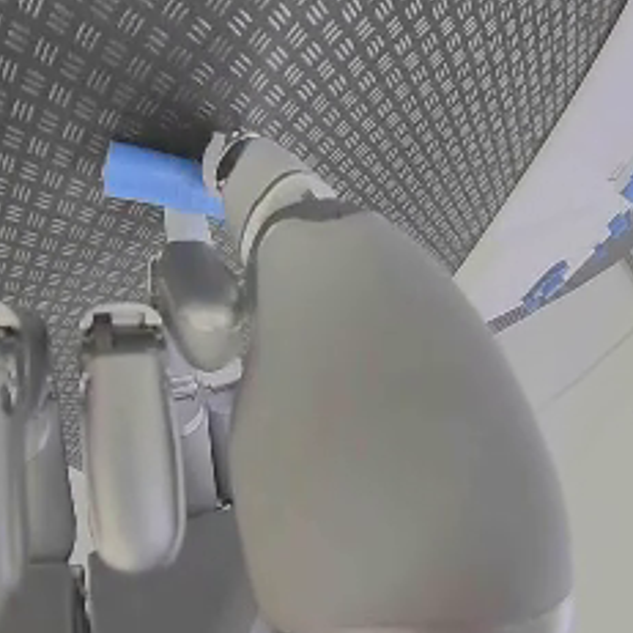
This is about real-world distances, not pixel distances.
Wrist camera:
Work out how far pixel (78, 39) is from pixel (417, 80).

Approximately 5 in

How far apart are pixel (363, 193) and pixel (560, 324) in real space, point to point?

Approximately 52 in

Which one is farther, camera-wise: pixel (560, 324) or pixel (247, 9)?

Pixel (560, 324)

